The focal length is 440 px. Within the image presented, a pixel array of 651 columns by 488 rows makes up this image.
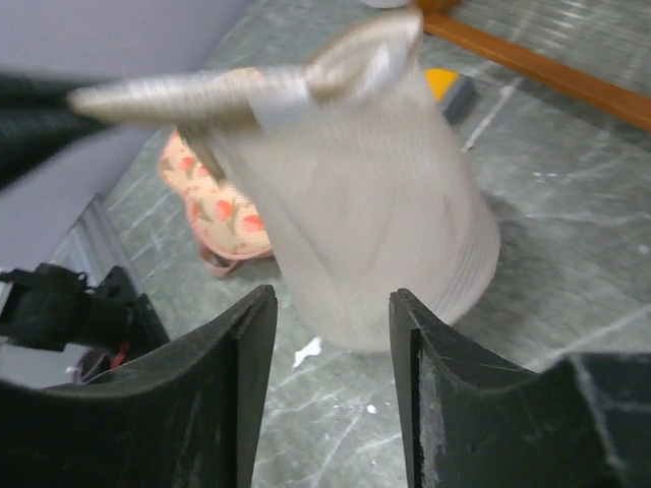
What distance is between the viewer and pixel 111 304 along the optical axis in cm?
54.2

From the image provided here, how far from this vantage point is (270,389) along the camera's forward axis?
41.5 cm

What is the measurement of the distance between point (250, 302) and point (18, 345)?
1.456 ft

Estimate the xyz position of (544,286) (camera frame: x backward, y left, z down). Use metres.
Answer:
(-0.306, -0.156, 0.030)

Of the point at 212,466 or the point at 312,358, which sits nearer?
the point at 212,466

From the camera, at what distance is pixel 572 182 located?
1.046 ft

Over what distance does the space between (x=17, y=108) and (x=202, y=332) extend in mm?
115

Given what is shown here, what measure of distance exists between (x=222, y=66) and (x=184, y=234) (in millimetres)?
281

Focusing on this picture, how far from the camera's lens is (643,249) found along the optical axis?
0.910 ft

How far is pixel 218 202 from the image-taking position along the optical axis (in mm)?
502

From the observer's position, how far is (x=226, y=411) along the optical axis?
89 mm

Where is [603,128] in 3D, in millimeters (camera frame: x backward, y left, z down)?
(-319, -210, -87)

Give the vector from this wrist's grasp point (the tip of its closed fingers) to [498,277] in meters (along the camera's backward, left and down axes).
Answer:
(-0.178, -0.129, 0.007)

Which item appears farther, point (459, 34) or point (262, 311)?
point (459, 34)

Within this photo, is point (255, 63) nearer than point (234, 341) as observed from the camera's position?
No

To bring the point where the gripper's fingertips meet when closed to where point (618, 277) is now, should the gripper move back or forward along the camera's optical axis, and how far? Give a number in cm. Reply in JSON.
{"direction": "forward", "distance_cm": 13.1}

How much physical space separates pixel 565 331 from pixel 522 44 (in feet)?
0.852

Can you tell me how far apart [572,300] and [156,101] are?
279 millimetres

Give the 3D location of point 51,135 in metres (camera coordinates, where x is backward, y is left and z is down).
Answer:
(-0.158, 0.095, -0.038)

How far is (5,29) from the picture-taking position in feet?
1.928

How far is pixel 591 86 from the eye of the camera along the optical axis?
0.314 metres

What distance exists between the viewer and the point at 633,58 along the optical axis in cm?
32.3

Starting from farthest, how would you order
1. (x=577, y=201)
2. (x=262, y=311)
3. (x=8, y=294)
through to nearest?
(x=8, y=294) → (x=577, y=201) → (x=262, y=311)

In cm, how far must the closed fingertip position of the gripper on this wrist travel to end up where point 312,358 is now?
26.4

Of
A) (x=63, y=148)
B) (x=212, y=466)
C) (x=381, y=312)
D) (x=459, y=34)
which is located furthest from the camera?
(x=459, y=34)

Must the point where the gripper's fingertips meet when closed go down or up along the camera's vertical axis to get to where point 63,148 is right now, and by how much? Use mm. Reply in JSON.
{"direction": "up", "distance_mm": 53}

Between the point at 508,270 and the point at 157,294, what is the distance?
43.1 centimetres
